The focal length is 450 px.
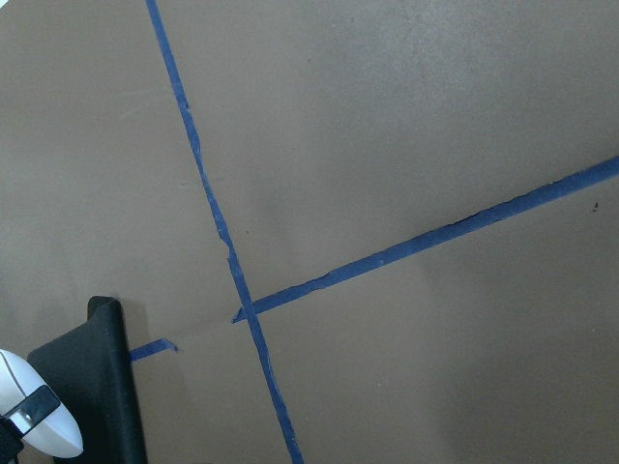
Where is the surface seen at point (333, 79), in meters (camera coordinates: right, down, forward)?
(0.016, -0.110, 0.327)

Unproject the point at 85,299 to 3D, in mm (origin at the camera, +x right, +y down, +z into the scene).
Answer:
(-214, 65, 424)

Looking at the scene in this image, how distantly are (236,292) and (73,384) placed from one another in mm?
203

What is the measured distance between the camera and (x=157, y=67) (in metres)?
0.394

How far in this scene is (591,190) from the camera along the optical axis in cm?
26.0

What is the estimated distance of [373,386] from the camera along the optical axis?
1.019ft

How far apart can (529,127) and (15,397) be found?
423 millimetres

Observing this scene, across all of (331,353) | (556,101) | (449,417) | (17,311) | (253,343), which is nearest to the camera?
(556,101)

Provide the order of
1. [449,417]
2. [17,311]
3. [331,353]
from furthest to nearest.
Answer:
1. [17,311]
2. [331,353]
3. [449,417]

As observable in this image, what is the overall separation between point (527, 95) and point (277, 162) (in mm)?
177

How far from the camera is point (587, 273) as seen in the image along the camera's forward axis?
0.261 m

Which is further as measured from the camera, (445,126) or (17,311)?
(17,311)

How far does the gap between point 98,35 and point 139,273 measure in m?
0.230

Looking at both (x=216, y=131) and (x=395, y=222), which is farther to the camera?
(x=216, y=131)

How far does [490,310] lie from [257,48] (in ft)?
0.848

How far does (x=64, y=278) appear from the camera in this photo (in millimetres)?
437

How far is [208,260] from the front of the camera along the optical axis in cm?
36.9

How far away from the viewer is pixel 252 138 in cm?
35.3

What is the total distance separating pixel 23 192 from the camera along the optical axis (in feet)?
1.521

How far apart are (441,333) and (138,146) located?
29.9 cm

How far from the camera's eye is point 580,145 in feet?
0.863

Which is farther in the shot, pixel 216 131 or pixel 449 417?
pixel 216 131

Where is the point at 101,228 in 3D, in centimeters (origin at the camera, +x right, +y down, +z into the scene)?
(-19.6, -0.2, 41.8)
